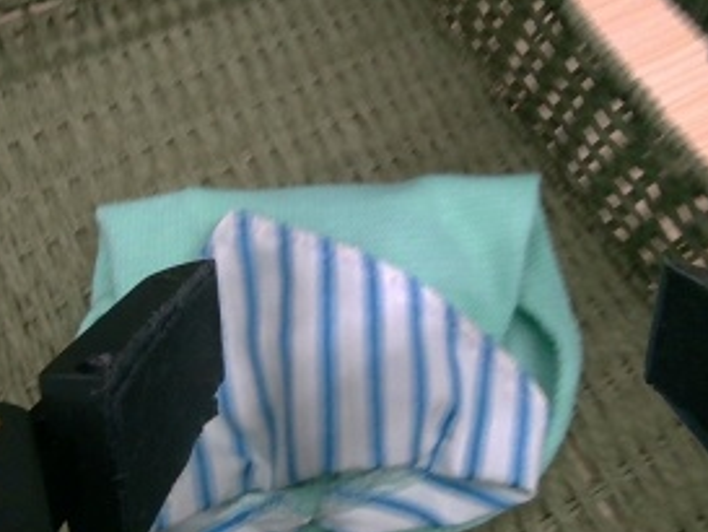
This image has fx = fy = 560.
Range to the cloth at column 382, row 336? Looks like 0.172 meters.
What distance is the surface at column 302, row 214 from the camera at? Roughly 0.195 meters.
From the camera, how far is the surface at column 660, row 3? Roughly 0.277 meters.
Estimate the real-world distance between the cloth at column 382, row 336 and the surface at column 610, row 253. My estimate is 0.112 meters.
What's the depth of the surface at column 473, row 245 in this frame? Roughly 0.196 meters from the viewpoint.
